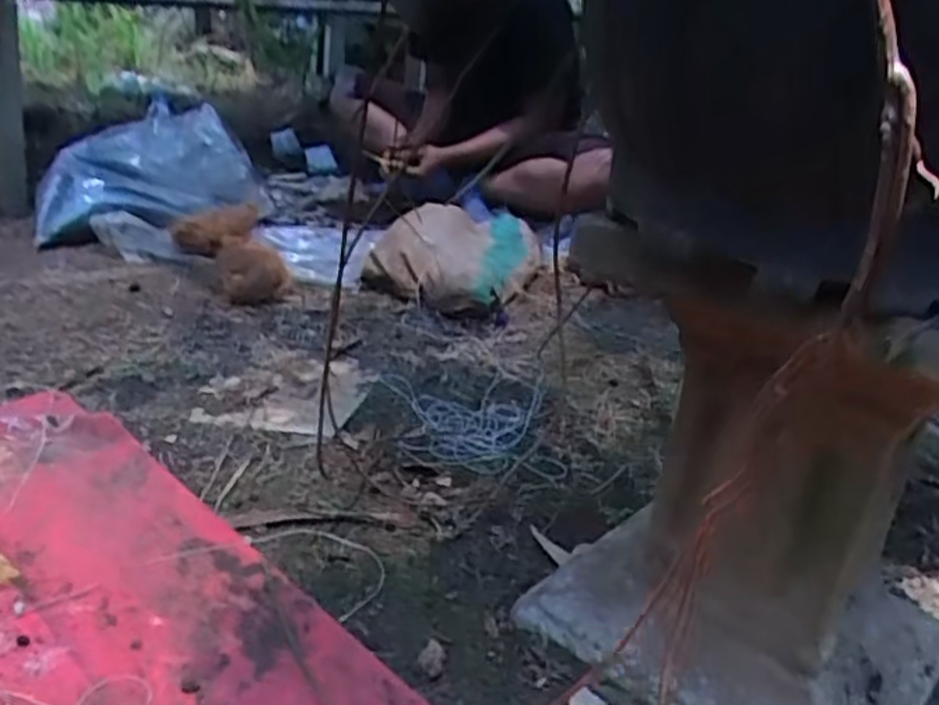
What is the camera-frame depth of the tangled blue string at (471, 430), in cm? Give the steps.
Edges: (381, 383), (543, 389)
Actual size across the view: about 21.9 cm
Apparent size = sqrt((543 - 381)^2 + (389 - 383)^2) = 162 px
Focal length: about 810 px
Distance from the camera = focal length * actual size / apparent size = 810 * 21.9 / 162 = 109.5 cm
